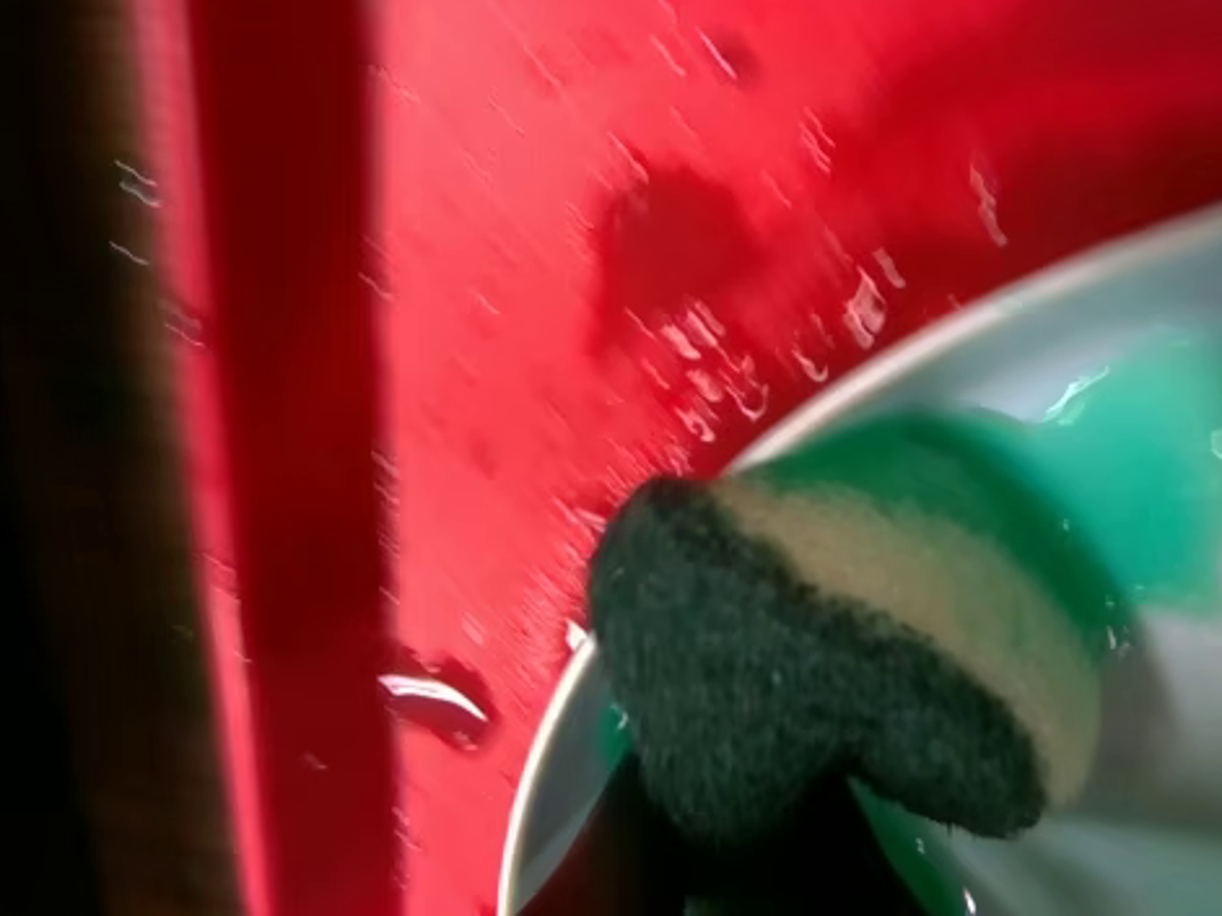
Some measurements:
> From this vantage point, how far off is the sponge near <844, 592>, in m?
0.071 meters
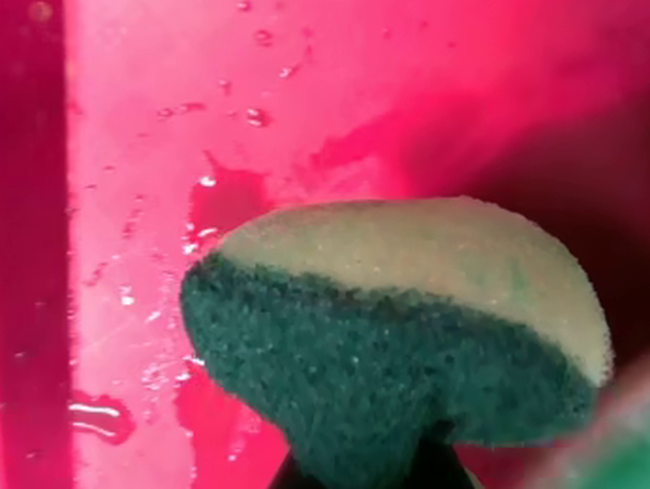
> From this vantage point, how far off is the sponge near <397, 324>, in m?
0.070 meters
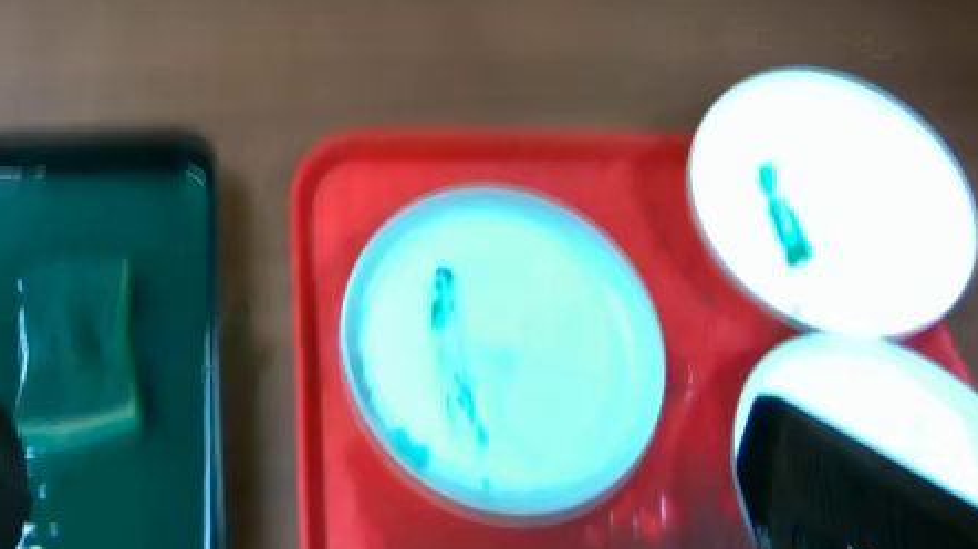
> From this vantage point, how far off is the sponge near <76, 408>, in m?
0.351 meters
